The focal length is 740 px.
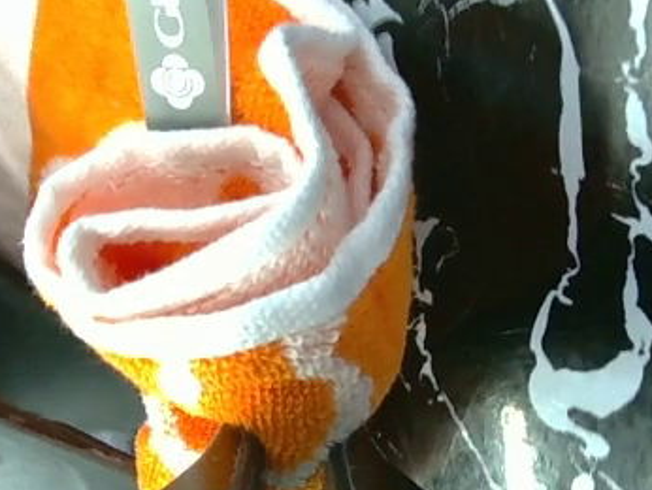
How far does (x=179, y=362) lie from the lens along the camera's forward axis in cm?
11.1

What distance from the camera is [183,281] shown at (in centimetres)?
10.7

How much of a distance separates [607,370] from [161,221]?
7.6 centimetres

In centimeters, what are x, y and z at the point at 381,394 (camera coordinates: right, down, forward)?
(1.0, 2.6, 12.7)

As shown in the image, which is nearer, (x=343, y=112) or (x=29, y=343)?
(x=343, y=112)

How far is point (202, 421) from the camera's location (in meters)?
0.123

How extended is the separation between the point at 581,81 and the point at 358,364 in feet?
0.172

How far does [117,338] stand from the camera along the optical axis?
11.2cm

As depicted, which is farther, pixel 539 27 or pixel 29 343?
pixel 29 343

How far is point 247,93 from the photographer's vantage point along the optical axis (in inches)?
4.62

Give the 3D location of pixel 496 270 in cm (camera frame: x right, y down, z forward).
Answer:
(2.9, 0.5, 12.8)

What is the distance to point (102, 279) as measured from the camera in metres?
0.116

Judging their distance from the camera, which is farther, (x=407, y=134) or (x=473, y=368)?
(x=473, y=368)

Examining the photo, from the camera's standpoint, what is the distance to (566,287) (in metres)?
0.118

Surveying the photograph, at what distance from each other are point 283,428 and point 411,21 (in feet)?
0.223

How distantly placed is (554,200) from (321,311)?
3.9cm

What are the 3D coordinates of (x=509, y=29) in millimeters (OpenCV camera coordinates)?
(26, -30, 108)

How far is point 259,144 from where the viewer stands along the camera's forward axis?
0.113m

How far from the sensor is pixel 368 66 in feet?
0.385

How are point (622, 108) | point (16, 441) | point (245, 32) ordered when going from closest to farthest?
point (622, 108) < point (245, 32) < point (16, 441)

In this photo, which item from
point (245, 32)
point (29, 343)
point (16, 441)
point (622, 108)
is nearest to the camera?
point (622, 108)

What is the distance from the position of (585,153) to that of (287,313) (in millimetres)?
48

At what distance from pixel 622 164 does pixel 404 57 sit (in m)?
0.040
